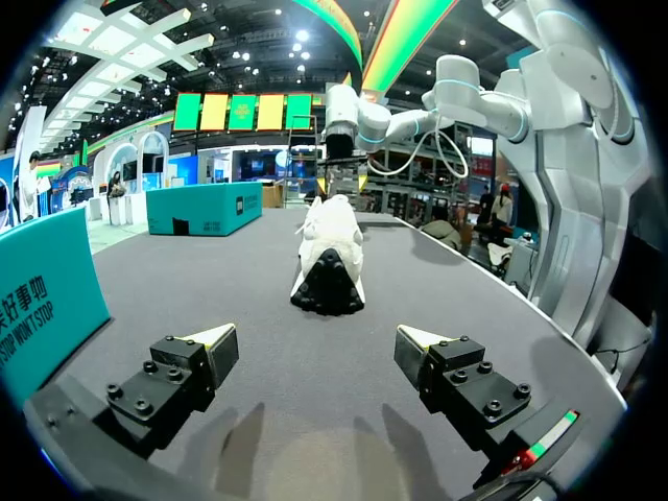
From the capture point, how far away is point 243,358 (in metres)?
0.17

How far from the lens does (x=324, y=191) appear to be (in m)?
0.56

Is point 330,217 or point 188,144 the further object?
point 188,144

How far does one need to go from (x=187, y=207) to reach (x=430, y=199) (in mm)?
2842

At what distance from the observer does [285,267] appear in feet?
1.25

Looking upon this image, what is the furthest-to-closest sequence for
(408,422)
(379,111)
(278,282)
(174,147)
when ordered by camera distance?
(174,147) > (379,111) > (278,282) > (408,422)

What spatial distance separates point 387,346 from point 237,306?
18.0cm

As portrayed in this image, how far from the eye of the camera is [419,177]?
2561 mm

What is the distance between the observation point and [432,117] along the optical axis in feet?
2.21

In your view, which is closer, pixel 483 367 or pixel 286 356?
pixel 483 367

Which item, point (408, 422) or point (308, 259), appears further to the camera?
point (308, 259)

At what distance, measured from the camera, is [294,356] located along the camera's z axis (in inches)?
7.12

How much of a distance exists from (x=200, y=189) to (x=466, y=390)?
0.62m

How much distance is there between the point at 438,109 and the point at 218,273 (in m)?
0.64

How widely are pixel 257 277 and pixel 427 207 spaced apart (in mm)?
2849

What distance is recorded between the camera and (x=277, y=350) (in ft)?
0.61

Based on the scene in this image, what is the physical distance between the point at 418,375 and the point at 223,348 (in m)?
0.09

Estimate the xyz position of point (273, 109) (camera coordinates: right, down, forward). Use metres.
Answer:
(-1.380, -3.779, 5.027)

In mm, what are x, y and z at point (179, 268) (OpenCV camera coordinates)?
(-265, 37, 338)

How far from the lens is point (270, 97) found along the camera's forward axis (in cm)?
489.0

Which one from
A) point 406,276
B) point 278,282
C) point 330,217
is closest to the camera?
point 330,217

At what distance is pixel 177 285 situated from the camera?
11.04 inches

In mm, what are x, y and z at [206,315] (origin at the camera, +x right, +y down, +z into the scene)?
(-139, 79, 224)
